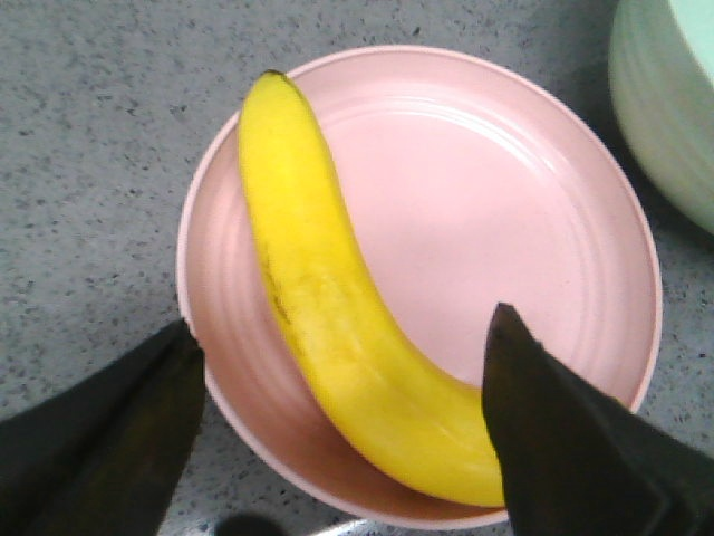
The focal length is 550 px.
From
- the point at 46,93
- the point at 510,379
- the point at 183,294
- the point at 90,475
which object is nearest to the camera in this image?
the point at 90,475

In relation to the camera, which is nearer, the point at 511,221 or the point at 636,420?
the point at 636,420

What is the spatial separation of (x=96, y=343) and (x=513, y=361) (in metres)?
0.171

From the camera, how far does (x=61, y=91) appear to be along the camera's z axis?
248 millimetres

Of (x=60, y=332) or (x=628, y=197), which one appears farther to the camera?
(x=628, y=197)

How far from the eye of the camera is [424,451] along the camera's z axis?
0.172 m

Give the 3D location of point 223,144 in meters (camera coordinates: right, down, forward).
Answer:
(-0.054, -0.040, 0.222)

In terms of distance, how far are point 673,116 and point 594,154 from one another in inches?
1.76

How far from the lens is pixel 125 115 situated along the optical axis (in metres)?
0.248

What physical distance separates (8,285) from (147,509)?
0.165 metres

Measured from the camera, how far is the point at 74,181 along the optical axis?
23.4 cm

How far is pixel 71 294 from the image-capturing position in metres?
0.219

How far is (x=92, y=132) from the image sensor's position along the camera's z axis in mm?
243

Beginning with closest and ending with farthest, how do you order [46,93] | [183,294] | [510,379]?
[510,379] < [183,294] < [46,93]

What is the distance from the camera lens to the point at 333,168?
207mm

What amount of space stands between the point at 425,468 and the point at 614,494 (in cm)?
10.7

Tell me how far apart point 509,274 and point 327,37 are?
5.83 inches

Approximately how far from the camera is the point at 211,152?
0.219 m

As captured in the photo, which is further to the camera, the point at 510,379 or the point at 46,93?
the point at 46,93

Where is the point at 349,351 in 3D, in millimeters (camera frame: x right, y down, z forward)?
(-3, 35, 177)

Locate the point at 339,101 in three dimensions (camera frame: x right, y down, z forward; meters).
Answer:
(-0.008, -0.063, 0.244)

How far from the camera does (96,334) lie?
21.5 cm

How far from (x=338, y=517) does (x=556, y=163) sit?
176 millimetres
